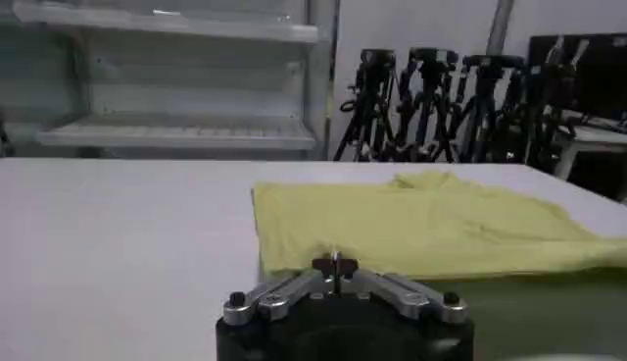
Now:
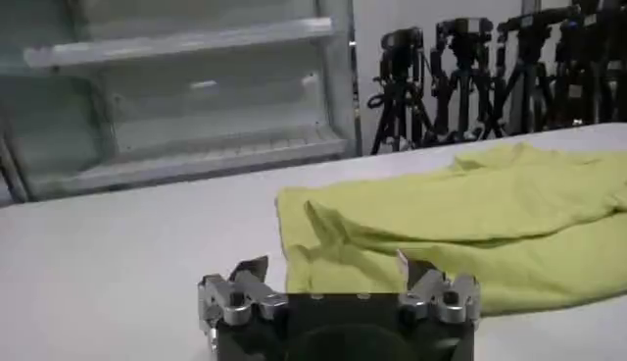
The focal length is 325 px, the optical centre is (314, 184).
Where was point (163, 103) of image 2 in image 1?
[145, 73]
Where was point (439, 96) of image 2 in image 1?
[402, 113]
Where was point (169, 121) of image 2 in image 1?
[150, 91]
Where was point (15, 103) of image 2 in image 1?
out of view
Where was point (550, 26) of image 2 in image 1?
[503, 69]
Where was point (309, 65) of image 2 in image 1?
[292, 62]
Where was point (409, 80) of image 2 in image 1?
[379, 94]
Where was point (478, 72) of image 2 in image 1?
[440, 96]
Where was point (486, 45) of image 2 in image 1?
[450, 74]
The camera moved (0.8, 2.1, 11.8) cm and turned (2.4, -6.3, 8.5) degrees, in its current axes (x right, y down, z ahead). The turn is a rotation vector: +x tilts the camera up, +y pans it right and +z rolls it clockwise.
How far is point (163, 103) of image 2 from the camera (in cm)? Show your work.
Match in image 1: (145, 73)
Lens distortion: small
Corrected for the turn = (145, 73) rotated by (-2.4, 6.3, -8.5) degrees = (177, 115)
Disparity in x = 177 - 163 = 14 px
Pixels from centre = 177 - 314 = -137 px
Depth = (focal length × move right - pixels from centre × move ahead) / disparity = (325 × 0.8 - (-137) × 11.8) / 14 = (260 - (-1616.6)) / 14 = 1876.6 / 14 = 134.0 cm
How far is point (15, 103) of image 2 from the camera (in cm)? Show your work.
Match in image 1: out of view, so can't triangulate
Depth by eye ≈ 90.8 cm
